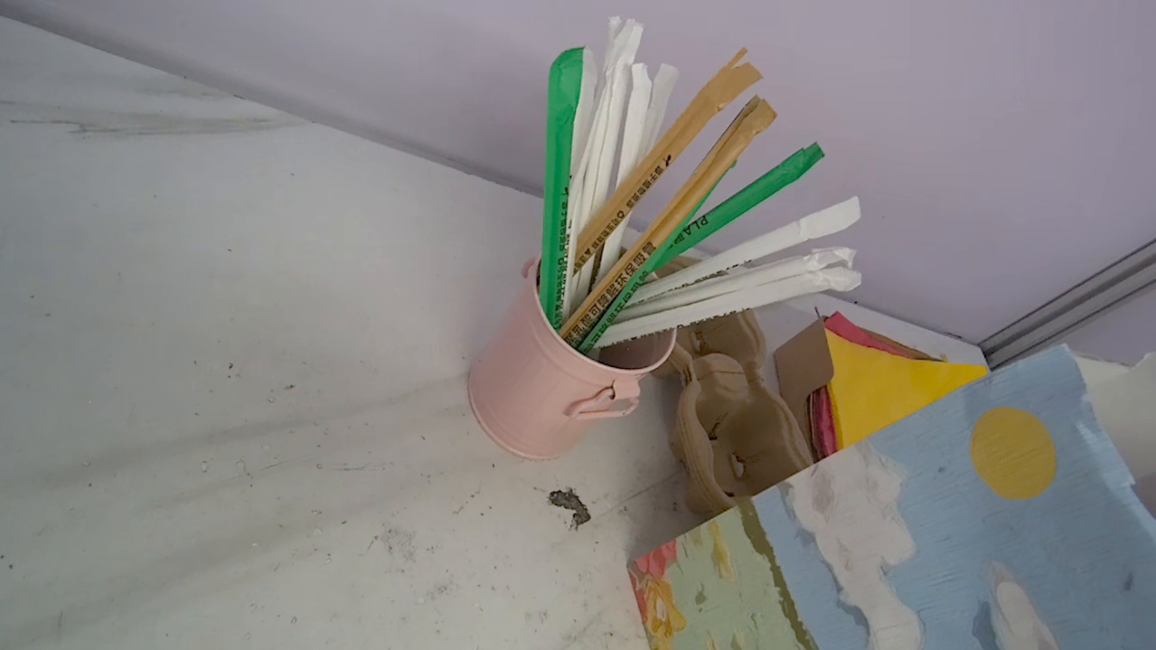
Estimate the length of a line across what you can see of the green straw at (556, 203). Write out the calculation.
Physical size ≈ 12.7 cm
Endpoints: (549, 320), (567, 50)
Apparent size = √((567 − 549)² + (320 − 50)²) = 271 px
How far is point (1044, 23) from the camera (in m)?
0.457
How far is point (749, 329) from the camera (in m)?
0.500
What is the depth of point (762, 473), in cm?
46.8
